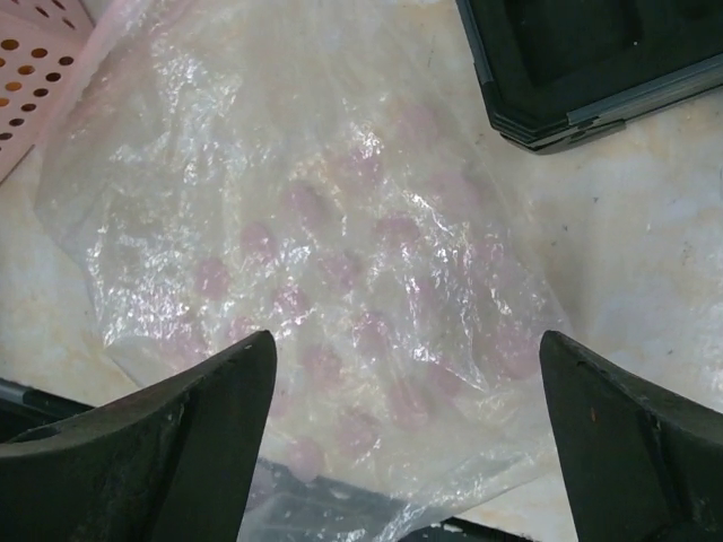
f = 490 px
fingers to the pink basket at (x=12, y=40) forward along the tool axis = 18.5 centimeters
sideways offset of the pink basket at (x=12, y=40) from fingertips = Left by 21.6 centimeters
